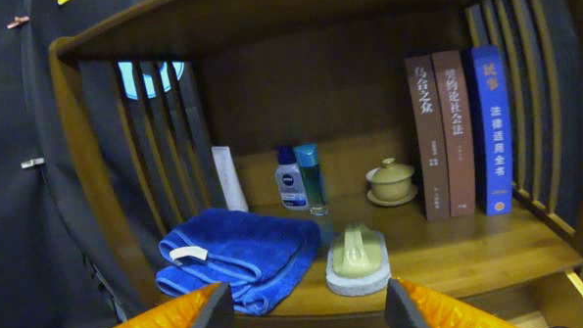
Which sits closer to the camera, the bench @ (478, 249) or point (267, 45), in this frame? bench @ (478, 249)
Judging by depth only, is the lidded cup @ (392, 181) nearer to the viewer than the soap dish @ (358, 261)? Return a boolean. false
Measure the blue towel @ (238, 254) to the lidded cup @ (392, 181), straight line. In cm, please. Leave out the unit. 27.6
How far is point (511, 201) from the bench @ (478, 249)? In cm, please. Leave out the unit. 14.4
Give me the range from the camera to the blue towel @ (238, 254). In cm, please. Leave out the unit. 36.0
Would you say point (482, 7) lies more than 56 centimeters from where the camera is? Return a boolean. false
Between point (534, 127) and point (143, 134), how much farther out is the latter? In cm, please. Leave out the unit. 12.6
